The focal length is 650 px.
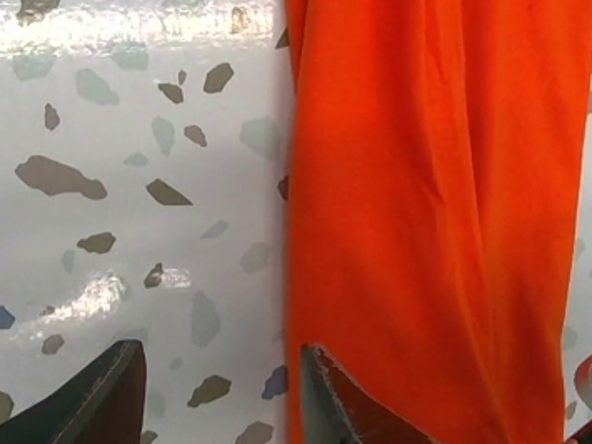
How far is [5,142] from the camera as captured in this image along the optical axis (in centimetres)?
21.1

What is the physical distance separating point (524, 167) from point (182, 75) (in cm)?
17.0

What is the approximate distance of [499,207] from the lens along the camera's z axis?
0.31 meters

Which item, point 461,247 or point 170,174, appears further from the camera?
point 461,247

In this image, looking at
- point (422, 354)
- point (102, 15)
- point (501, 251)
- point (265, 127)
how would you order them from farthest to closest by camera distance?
1. point (501, 251)
2. point (422, 354)
3. point (265, 127)
4. point (102, 15)

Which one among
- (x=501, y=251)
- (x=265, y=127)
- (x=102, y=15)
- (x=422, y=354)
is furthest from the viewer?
(x=501, y=251)

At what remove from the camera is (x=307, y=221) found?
259 mm

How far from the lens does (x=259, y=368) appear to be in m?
0.27

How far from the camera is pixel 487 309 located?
12.15 inches

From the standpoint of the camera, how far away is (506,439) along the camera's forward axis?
10.79 inches

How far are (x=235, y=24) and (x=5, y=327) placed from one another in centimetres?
13.8

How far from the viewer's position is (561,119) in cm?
32.1

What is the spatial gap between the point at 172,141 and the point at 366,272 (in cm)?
9.5

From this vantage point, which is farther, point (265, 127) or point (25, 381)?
point (265, 127)

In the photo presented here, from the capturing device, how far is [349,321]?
27.0cm

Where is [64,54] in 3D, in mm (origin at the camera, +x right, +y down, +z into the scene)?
(-78, -57, 217)

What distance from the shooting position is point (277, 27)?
253 millimetres

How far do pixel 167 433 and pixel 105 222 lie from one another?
0.09 metres

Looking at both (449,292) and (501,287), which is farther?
(501,287)

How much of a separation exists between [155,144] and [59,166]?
0.116 feet

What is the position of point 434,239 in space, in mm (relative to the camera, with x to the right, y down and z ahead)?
(57, 7, 274)

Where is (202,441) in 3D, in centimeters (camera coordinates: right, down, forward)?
(-3.8, 8.9, 25.9)
